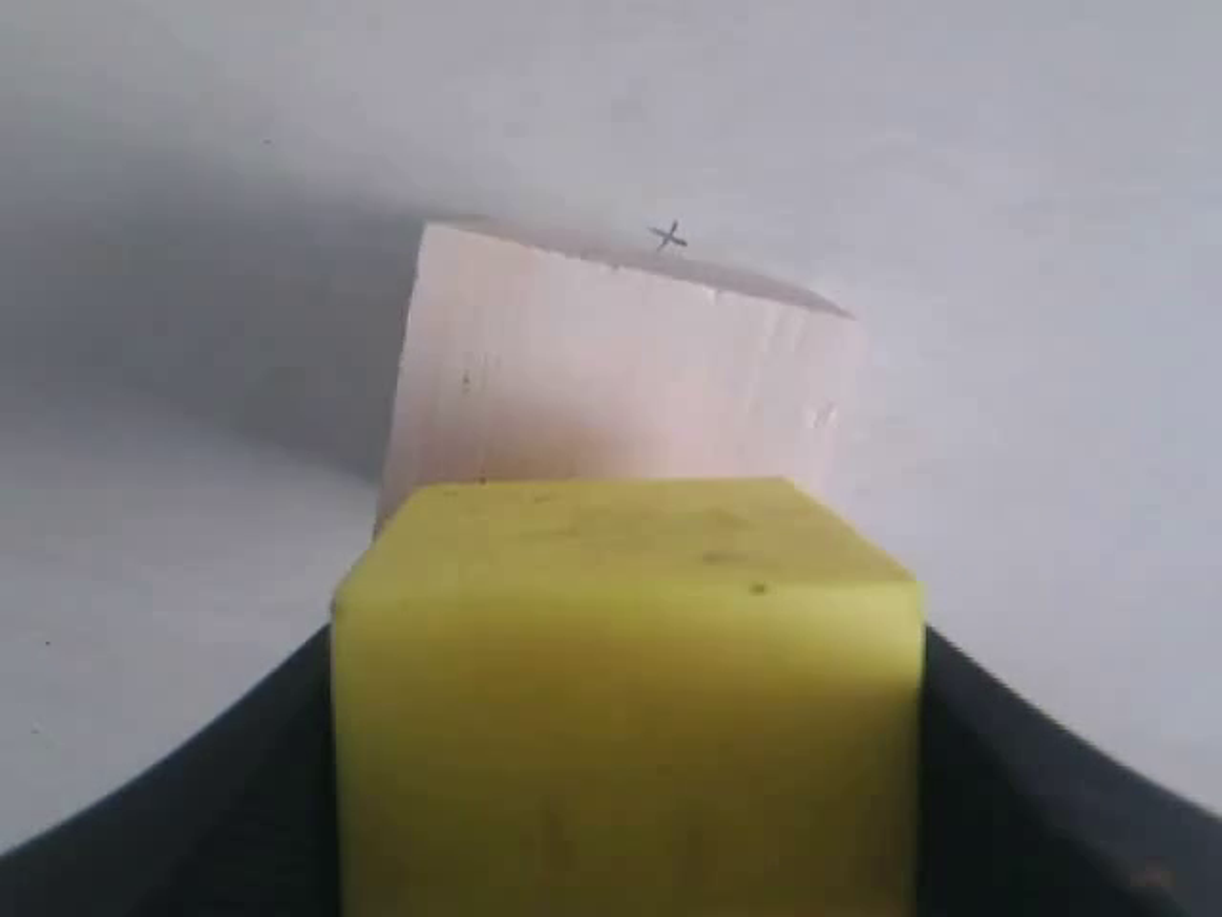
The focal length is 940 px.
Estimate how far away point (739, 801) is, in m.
0.076
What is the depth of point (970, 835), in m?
0.082
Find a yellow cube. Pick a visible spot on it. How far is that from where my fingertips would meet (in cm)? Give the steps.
Where the fingertips would meet: at (619, 686), depth ≈ 12.0 cm
Yellow cube: at (625, 698), depth ≈ 9.0 cm
Ahead = object depth − fingertip depth = 9.0 − 12.0 = -3.0 cm
Right of the fingertips ≈ 0.0 cm
Down from the fingertips ≈ -0.7 cm
Total distance = √(ahead² + right² + down²) = √((-3.0)² + 0.0² + (-0.7)²) = 3.1 cm
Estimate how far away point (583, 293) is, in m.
0.165
